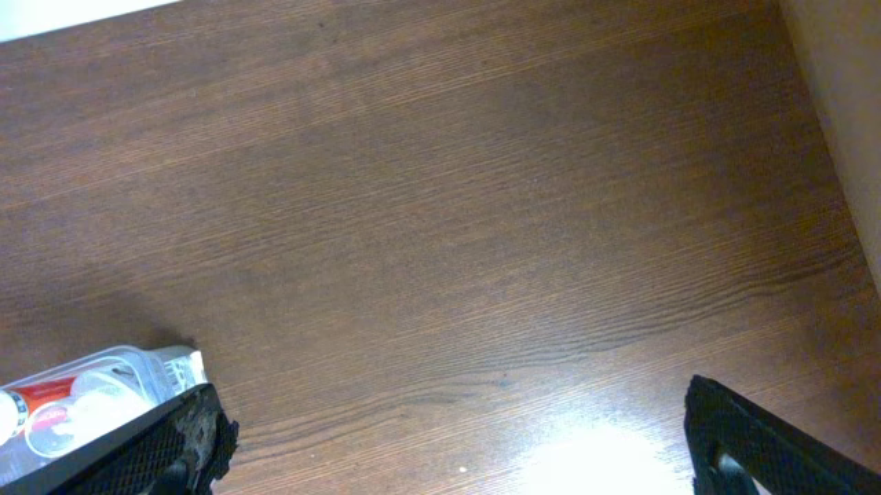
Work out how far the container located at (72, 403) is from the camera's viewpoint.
272 millimeters.

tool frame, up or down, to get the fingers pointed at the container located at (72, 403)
Down.

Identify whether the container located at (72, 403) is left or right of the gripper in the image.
Left.

